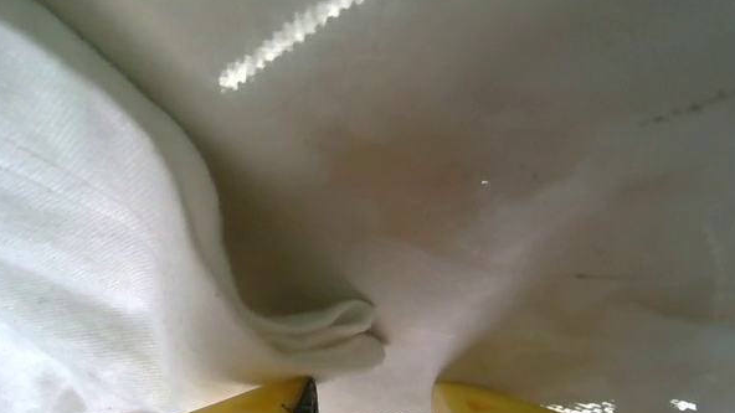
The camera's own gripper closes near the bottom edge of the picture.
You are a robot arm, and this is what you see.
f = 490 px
- Looking at this frame, should the TCP go left to align with the cloth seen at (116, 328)?
- Yes.
- How far past the fingertips, in the pointing direction, is the cloth? Report lengths in centimeters. Tell me briefly.
- 1 centimetre from the fingertips.
